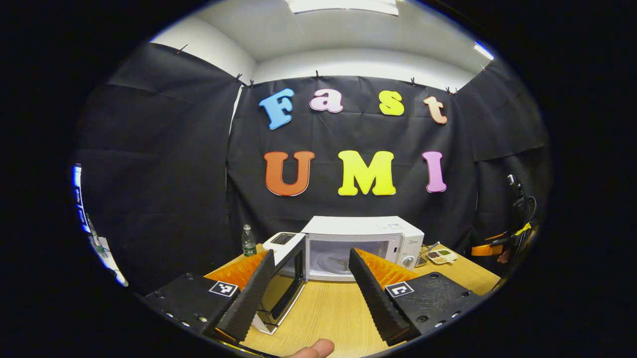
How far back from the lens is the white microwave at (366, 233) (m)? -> 0.430 metres
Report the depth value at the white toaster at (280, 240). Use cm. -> 55.0 centimetres
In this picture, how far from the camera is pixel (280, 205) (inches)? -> 34.9 inches
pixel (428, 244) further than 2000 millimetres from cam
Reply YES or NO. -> NO
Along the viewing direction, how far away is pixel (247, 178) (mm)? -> 887 millimetres
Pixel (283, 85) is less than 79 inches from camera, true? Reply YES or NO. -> YES
